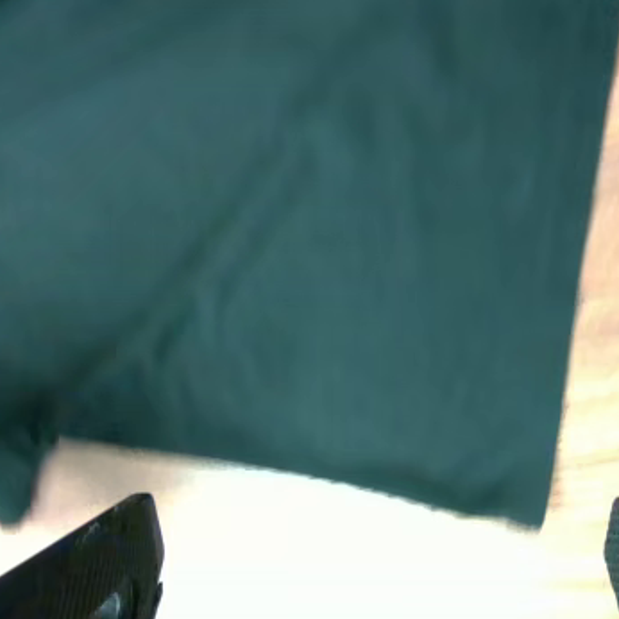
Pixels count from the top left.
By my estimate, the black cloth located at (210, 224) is 0.327 m from the camera.
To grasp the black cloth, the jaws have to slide left.
